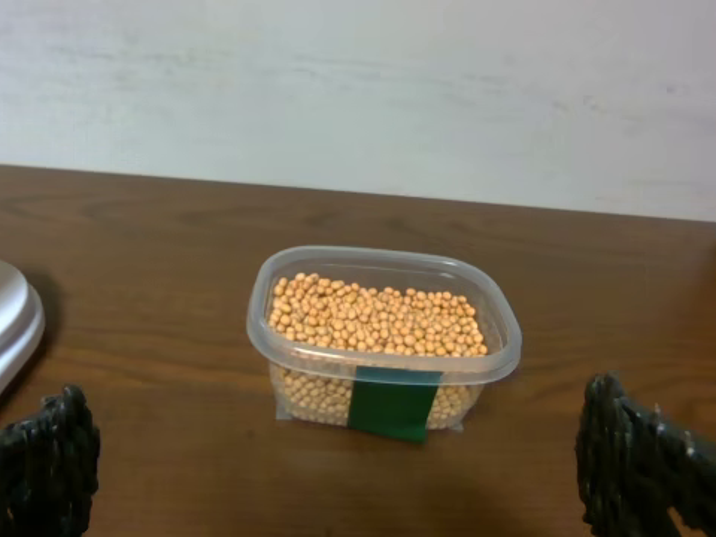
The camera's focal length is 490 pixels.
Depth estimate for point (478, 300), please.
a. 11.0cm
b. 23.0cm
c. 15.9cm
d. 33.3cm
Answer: d
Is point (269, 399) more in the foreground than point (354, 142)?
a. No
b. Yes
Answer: b
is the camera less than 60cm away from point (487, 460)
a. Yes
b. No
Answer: a
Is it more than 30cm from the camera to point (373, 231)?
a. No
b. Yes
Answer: b
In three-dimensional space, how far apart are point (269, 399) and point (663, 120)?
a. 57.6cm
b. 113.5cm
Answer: a
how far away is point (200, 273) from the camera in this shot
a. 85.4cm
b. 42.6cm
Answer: b
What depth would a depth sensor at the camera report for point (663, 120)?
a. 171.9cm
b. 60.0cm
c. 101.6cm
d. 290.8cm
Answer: b
